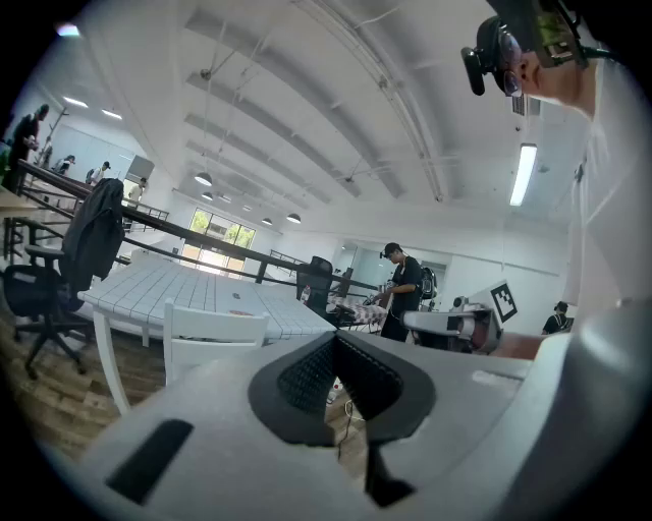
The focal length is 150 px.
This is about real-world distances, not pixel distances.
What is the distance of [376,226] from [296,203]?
11.157 ft

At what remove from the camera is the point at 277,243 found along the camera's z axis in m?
6.251

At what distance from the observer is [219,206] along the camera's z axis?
5313 mm

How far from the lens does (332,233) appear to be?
498.6 centimetres

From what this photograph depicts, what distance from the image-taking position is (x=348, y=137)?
245.1cm

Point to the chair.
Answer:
[214, 337]

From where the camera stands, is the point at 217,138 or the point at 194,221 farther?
the point at 194,221

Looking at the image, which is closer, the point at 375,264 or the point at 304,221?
the point at 375,264

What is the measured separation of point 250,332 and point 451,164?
330.1 centimetres

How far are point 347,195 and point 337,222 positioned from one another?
3.270ft

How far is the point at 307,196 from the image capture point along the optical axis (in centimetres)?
561.9

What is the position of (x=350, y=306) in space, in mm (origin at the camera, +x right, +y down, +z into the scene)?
(258, 579, 1793)

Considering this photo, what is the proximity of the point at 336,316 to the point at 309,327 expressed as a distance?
0.963 meters

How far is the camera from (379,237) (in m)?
3.903

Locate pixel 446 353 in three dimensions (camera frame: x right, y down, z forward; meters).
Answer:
(0.062, 0.050, 0.062)

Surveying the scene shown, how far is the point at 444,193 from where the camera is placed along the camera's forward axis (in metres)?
2.742

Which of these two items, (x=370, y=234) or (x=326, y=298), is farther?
(x=370, y=234)

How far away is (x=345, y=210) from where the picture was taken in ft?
16.511
